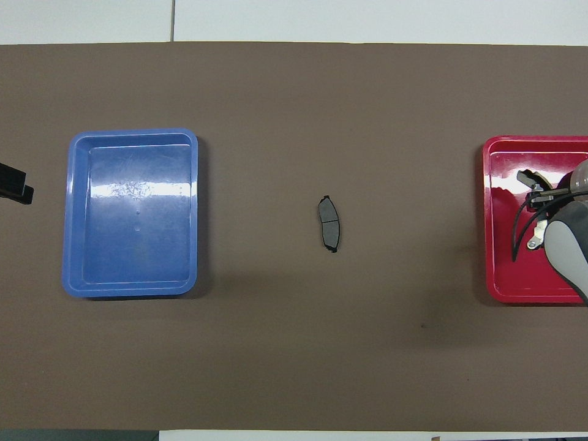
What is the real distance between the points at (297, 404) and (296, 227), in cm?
34.6
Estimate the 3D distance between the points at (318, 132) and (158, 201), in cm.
35.6
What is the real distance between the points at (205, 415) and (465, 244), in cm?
61.3
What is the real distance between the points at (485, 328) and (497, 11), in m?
0.68
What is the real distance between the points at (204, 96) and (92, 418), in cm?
67.7
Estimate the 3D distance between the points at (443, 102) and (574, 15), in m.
0.35
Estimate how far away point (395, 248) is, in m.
0.85
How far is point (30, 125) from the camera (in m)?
0.89
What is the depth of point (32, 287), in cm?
84.5
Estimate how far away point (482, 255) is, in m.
0.85
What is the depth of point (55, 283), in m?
0.84
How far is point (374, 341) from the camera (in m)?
0.84
